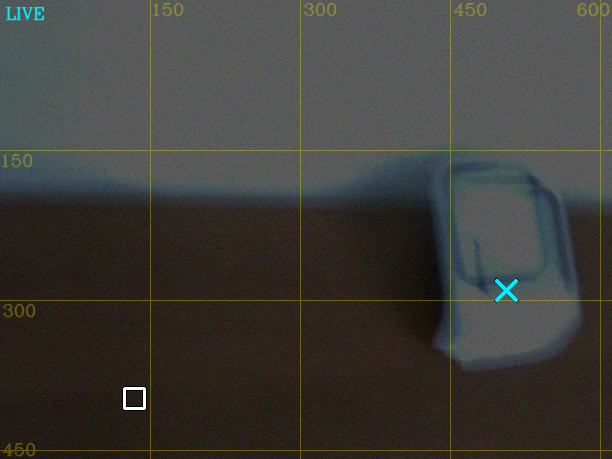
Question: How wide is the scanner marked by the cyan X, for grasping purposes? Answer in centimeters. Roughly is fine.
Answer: 10 cm.

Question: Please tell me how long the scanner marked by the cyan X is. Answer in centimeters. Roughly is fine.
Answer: 15 cm.

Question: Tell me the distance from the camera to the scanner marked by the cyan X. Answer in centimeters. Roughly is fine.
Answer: 50 cm.

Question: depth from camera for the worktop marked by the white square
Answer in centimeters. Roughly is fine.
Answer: 47 cm.

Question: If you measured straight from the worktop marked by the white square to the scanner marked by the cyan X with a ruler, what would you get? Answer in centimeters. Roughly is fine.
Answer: 26 cm.

